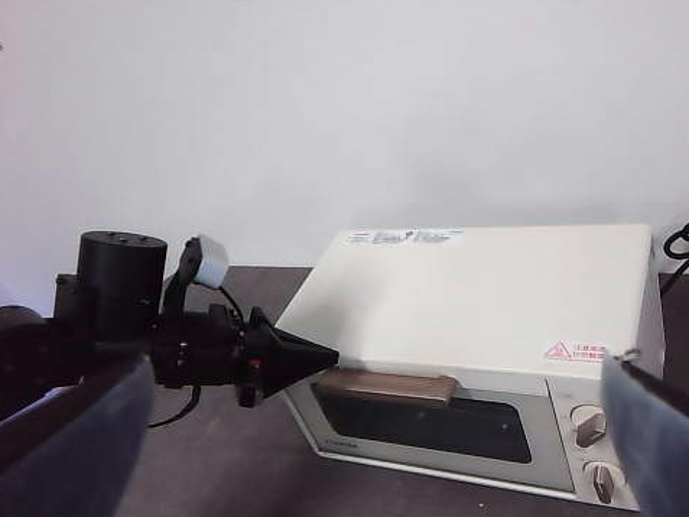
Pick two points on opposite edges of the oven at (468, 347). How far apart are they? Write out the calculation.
Physical size ≈ 26.7 cm
Endpoints: (446, 478), (489, 228)
Apparent size = √((489 - 446)² + (478 - 228)²) = 254 px
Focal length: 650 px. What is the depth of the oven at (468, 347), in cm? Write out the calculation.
Depth = focal length × physical size / apparent size = 650 × 26.7 / 254 = 68.3 cm
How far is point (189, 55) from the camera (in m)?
0.95
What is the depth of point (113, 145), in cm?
113.3
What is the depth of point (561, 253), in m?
0.64
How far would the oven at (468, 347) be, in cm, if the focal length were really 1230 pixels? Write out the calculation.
Depth = focal length × physical size / apparent size = 1230 × 26.7 / 254 = 129.3 cm
